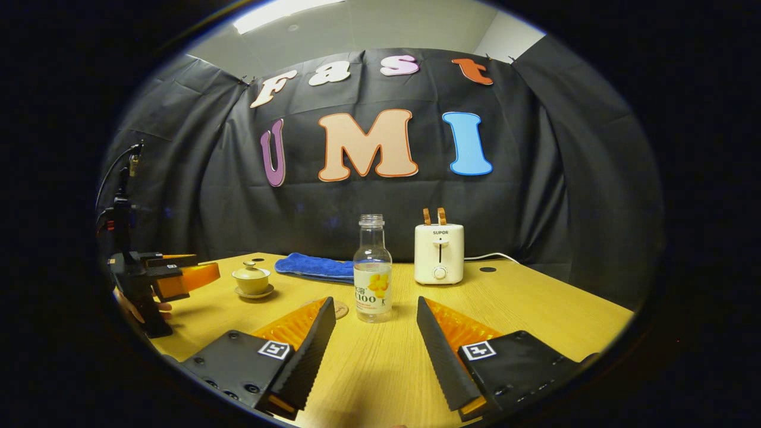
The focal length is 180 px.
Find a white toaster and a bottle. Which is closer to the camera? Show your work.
White toaster: pixel (440, 238), depth: about 41.2 cm
Bottle: pixel (371, 256), depth: about 26.6 cm
Depths: 26.6 < 41.2
Closer: bottle
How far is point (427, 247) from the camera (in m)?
0.42
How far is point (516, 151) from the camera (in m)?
0.49
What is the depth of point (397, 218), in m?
0.62
